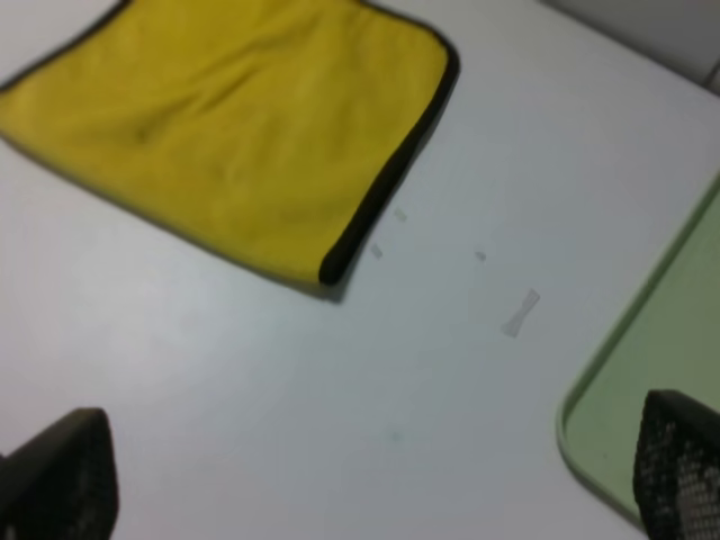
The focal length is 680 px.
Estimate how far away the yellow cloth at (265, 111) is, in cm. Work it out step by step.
Actual size ≈ 26.2 cm
Edges: (95, 27), (398, 178)
Apparent size = √((398 - 95)² + (178 - 27)²) = 339 px
Distance = focal length × actual size / apparent size = 680 × 26.2 / 339 = 52.6 cm
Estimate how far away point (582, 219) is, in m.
0.477
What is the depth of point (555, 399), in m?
0.419
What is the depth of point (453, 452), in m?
0.403
